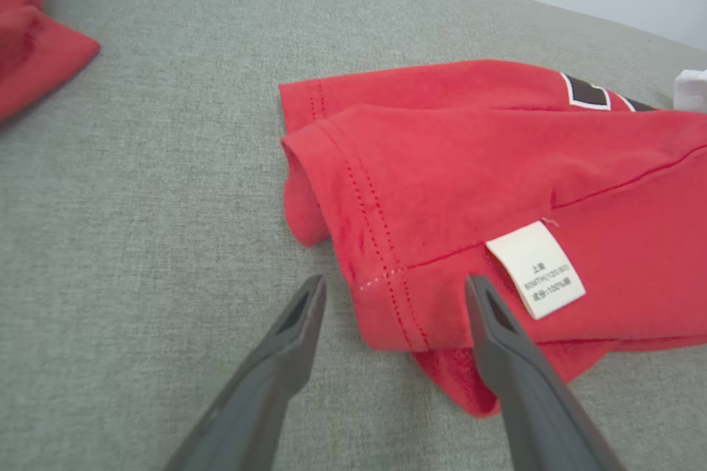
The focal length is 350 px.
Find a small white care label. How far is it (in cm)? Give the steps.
Location: (525, 249)
Edge pixels: (513, 231), (562, 306)
Size in pixels = sqrt((562 - 513)^2 + (306 - 231)^2) = 90 px
True size: about 3.0 cm
Distance = focal length * true size / size in pixels = 350 * 3.0 / 90 = 11.7 cm
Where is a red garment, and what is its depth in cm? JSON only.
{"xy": [695, 206], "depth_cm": 15.5}
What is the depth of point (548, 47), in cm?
24.7
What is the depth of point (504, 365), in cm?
7.5
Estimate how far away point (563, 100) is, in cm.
17.3
